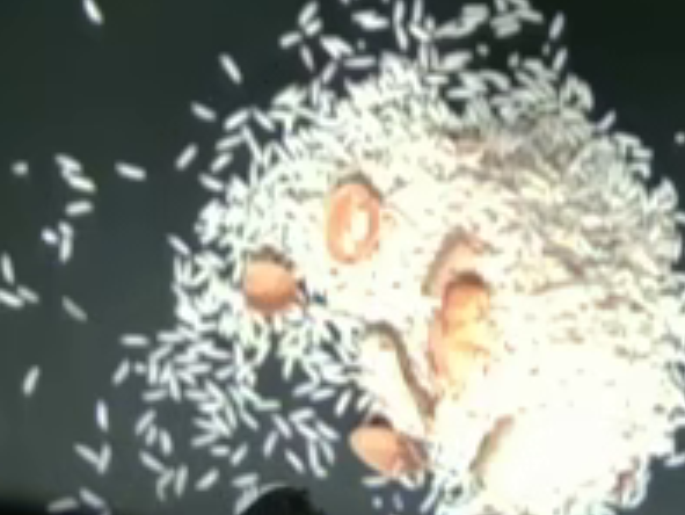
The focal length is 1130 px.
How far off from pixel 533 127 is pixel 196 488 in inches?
4.65

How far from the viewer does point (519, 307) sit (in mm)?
271

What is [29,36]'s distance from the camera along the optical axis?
0.284 meters

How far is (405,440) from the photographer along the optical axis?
278mm

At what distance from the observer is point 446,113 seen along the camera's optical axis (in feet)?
0.891

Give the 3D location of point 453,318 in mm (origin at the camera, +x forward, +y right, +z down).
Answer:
(273, 27, 14)

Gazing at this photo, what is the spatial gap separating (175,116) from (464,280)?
0.079 metres

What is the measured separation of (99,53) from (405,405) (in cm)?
11.2

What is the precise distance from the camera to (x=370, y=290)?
27.6cm

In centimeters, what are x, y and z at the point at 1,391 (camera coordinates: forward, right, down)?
(29.1, -7.8, 3.1)

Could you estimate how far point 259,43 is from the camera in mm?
277

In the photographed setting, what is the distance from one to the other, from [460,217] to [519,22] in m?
0.050

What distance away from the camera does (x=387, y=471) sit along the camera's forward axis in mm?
279

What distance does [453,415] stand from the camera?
0.903ft

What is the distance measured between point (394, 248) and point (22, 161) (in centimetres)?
9.1

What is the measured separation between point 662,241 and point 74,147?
14.3cm

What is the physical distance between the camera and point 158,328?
0.285m

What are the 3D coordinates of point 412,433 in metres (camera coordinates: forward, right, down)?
(0.277, 0.018, 0.042)
